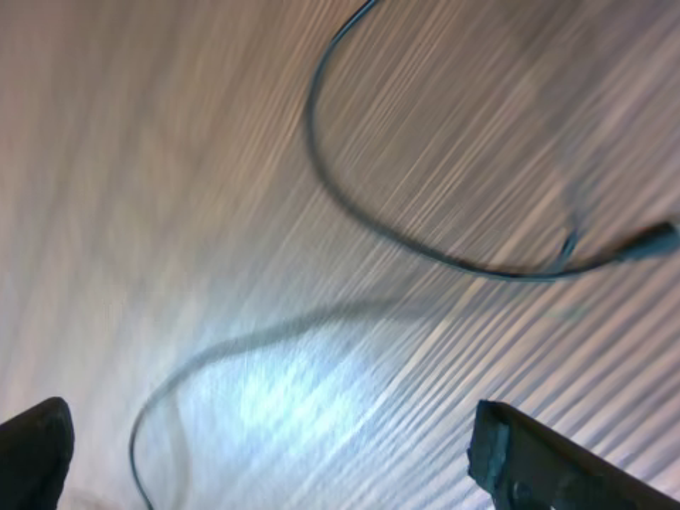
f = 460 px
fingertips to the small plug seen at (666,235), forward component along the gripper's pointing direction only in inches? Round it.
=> 4 inches
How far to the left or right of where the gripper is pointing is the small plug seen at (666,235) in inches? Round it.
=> right by 6 inches
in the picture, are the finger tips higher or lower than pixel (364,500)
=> higher
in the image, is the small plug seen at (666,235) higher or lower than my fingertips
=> higher
